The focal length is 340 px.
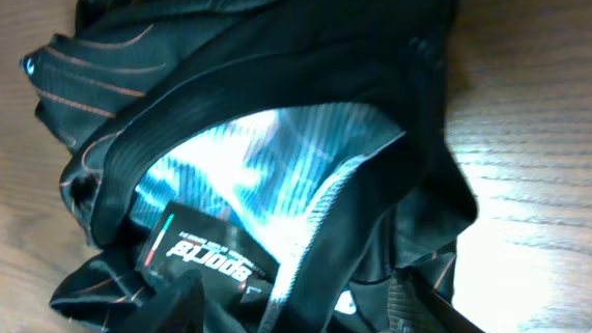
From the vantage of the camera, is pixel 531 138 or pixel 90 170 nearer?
pixel 531 138

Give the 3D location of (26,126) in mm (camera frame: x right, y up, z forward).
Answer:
(-197, 29, 243)

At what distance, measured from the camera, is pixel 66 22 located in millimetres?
189

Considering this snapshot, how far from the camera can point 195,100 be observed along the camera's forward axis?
105 mm

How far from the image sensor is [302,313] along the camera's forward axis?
0.109 meters

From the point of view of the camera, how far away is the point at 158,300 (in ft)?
0.238

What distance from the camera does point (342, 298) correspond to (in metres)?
0.108

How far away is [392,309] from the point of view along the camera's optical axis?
9.2 cm

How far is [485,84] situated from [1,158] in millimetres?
349

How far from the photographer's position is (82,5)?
0.532 ft

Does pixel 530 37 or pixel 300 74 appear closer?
pixel 300 74

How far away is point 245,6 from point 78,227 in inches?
9.97

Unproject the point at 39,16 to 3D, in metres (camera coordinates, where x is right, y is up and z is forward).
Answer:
(-0.149, 0.088, 0.196)

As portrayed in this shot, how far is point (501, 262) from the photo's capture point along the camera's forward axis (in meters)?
0.142

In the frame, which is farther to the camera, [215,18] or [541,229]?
[541,229]

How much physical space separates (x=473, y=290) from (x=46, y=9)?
271 mm

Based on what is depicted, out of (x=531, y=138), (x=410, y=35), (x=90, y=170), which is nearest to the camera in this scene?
(x=410, y=35)

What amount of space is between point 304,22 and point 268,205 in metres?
0.056

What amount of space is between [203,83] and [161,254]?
0.211 ft

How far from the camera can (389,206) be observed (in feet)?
0.284

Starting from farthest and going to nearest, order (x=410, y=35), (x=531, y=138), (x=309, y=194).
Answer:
(x=531, y=138) > (x=309, y=194) > (x=410, y=35)

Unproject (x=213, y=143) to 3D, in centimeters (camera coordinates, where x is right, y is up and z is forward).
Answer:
(-2.8, 0.8, 11.2)

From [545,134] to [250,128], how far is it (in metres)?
0.103
